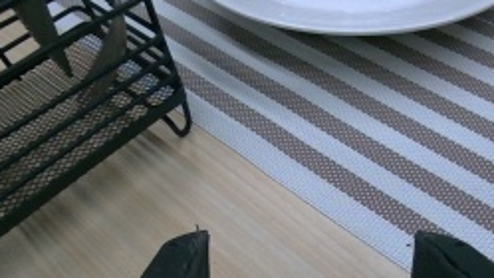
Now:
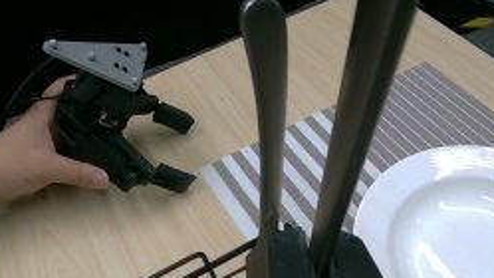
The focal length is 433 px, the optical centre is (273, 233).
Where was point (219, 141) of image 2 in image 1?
out of view
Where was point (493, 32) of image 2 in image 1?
out of view
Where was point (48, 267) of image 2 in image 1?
out of view
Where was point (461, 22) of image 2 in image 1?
out of view
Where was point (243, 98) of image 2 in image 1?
out of view
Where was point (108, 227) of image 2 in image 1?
out of view
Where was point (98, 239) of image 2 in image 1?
out of view
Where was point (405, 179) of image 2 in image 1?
out of view
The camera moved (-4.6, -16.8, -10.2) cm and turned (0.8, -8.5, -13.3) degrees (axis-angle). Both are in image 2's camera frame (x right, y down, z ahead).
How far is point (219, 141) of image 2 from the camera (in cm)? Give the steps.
Match in image 1: out of view, so can't triangulate
Depth ~ 46.7 cm
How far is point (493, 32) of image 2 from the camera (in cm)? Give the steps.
Match in image 1: out of view, so can't triangulate
Depth ~ 152.4 cm
